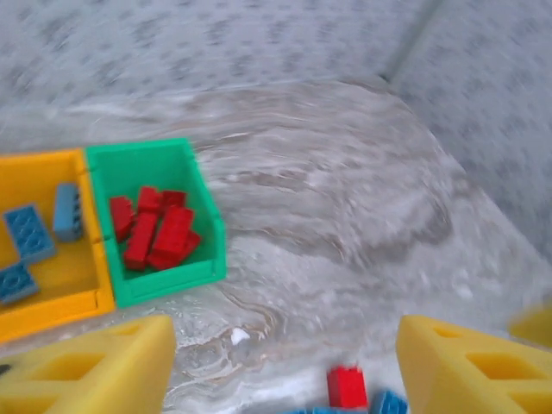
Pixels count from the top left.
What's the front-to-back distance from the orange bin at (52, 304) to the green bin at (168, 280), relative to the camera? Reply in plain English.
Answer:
About 5.0 cm.
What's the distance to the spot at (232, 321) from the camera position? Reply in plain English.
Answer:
That's 40.2 cm.
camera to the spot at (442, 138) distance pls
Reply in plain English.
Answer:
80.9 cm, roughly.
